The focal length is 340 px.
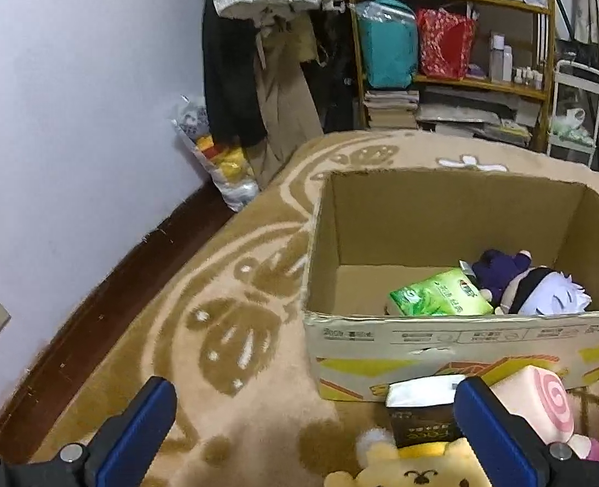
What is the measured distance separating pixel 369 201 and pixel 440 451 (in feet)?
0.65

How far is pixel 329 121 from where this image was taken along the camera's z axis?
1.23m

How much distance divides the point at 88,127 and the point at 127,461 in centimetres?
106.8

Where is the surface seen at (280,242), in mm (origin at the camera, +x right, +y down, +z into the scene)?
(-22, -1, 401)

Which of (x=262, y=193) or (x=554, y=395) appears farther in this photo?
(x=262, y=193)

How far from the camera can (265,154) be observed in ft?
3.95

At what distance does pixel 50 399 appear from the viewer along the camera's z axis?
747 millimetres

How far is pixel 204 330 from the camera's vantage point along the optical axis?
312mm

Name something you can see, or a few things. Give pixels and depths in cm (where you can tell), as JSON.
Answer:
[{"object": "white trolley", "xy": [572, 107], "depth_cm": 85.2}, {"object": "open cardboard box", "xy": [478, 350], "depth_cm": 16.1}, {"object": "white wall", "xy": [19, 144]}, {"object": "black tissue box", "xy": [422, 418], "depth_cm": 16.3}, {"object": "purple-haired doll", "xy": [533, 289], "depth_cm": 21.6}, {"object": "green tissue pack", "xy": [440, 298], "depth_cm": 24.6}]

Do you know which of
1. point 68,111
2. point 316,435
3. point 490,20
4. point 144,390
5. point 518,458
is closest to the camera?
point 518,458

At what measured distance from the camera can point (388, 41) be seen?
93.3 centimetres

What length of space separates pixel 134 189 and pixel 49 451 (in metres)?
0.98

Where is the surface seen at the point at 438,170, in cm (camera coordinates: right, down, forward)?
(10.9, -6.1, 24.9)

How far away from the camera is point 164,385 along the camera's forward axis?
9.5cm

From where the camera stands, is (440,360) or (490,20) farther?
(490,20)

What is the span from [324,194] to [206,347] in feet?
0.58

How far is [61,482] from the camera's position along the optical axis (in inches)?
1.81

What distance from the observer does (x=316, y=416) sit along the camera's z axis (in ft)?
0.73
